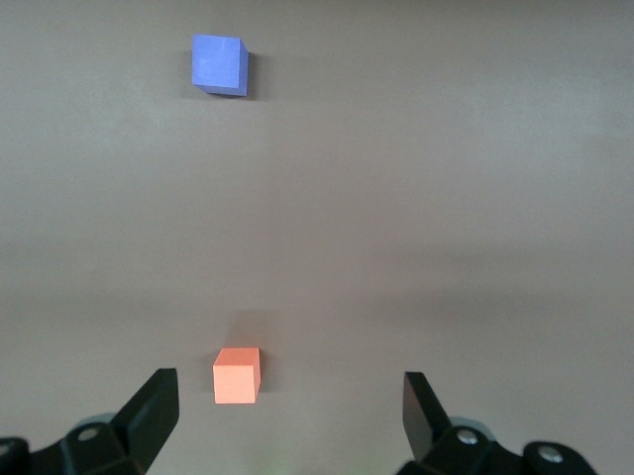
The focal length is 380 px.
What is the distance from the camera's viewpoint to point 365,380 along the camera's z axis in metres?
0.637

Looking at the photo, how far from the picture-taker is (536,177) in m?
0.577

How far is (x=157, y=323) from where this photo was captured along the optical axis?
2.004 ft

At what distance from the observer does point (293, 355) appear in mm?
626

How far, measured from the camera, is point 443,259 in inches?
23.59

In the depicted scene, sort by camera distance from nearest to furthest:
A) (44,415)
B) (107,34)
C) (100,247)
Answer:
(107,34)
(100,247)
(44,415)

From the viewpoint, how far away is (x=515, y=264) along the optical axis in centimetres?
60.3

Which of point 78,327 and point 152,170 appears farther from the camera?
point 78,327

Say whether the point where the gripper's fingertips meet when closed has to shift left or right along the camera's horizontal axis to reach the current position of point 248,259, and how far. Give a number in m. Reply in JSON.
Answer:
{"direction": "left", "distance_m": 0.099}

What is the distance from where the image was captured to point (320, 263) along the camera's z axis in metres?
0.597

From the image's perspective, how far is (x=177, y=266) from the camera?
594 mm

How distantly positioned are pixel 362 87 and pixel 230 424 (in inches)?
22.94

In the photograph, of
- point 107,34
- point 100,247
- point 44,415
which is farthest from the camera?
point 44,415

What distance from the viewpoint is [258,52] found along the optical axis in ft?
1.759

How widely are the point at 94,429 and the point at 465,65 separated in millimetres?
596

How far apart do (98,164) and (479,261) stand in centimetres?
59.7

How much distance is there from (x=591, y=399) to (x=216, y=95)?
787 mm

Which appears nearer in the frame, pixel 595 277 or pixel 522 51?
pixel 522 51

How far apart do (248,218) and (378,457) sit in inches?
18.65

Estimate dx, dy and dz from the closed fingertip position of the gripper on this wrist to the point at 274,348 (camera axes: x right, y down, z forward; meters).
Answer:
(-0.062, 0.119, 0.459)

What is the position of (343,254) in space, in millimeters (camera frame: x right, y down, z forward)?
(37, 24, 595)

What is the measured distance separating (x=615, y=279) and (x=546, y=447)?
0.664 metres

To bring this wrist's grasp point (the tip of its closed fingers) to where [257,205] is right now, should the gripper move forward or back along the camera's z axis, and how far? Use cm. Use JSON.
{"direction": "forward", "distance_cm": 41.4}

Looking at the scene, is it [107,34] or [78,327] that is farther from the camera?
[78,327]

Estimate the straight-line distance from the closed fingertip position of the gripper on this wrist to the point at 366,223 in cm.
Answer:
43.8

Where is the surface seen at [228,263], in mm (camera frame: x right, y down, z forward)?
(-141, 38, 594)

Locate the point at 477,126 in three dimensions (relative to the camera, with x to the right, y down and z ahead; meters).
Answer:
(0.233, -0.166, 0.561)
